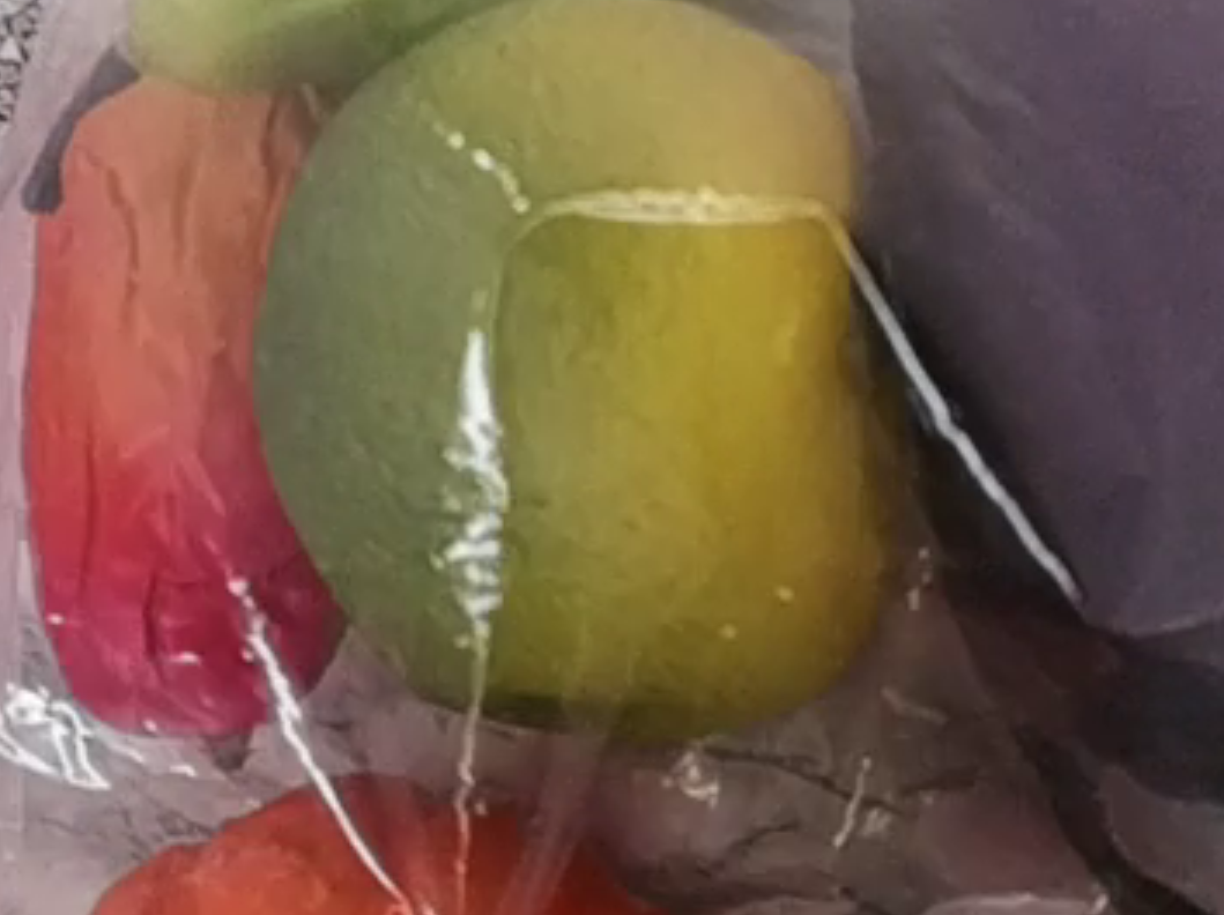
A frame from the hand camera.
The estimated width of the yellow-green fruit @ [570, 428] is 5 cm.
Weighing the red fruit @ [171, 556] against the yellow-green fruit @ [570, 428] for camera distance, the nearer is the yellow-green fruit.
